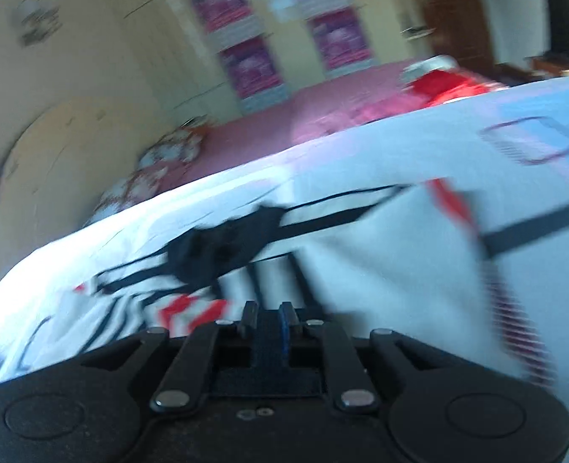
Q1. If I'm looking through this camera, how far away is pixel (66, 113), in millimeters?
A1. 1339 mm

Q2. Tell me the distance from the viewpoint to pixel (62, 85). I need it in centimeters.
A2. 136.7 cm

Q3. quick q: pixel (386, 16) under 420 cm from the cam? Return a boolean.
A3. True

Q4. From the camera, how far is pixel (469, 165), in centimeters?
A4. 30.0 cm

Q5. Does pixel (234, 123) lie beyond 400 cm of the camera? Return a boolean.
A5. False

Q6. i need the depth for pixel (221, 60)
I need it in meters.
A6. 2.314 m

